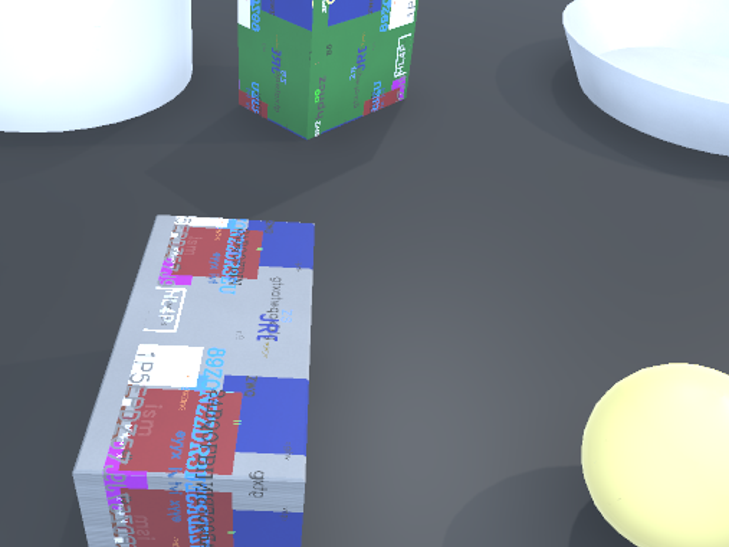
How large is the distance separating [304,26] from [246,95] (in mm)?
82

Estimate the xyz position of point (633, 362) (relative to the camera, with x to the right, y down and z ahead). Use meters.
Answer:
(0.123, 0.041, 0.361)

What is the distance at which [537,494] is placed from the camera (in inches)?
11.65

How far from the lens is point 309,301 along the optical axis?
0.27m

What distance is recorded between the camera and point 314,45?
0.47 meters

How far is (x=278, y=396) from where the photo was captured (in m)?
0.23

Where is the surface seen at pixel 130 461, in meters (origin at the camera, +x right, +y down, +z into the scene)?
(-0.063, 0.051, 0.208)

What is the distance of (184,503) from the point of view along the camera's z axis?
0.21m

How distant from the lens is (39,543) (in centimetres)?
25.9

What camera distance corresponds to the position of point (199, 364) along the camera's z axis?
0.24 meters

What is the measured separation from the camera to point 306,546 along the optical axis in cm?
26.9

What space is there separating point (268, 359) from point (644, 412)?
0.402ft

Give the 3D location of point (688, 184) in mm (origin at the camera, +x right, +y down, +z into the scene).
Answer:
(204, -56, 499)

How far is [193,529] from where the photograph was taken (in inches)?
8.68

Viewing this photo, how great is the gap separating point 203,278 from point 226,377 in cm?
5.0
